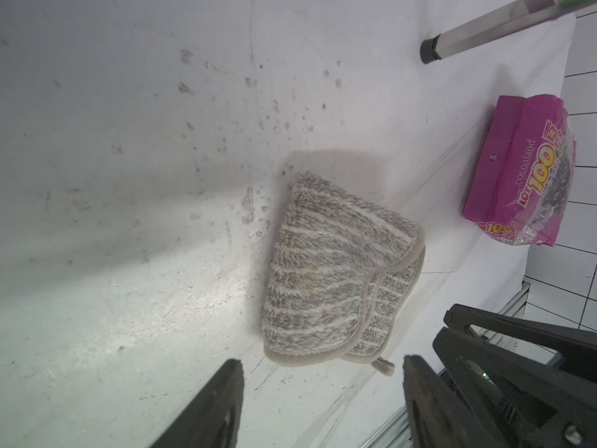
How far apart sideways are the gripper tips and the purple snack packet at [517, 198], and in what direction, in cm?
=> 21.3cm to the right
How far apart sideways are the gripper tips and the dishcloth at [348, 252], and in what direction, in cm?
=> 2.5cm to the right
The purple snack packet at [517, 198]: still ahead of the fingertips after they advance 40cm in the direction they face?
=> nope
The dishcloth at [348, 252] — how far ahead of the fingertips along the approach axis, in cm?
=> 7.9cm
